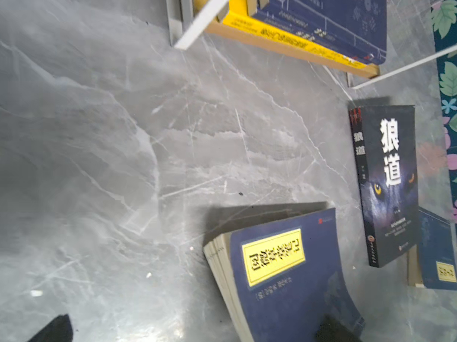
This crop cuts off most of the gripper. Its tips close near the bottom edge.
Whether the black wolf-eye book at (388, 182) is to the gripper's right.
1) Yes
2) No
1

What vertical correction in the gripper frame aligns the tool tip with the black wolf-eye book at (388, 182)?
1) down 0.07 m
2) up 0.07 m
1

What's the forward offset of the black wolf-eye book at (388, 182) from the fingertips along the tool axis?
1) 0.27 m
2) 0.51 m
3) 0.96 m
1

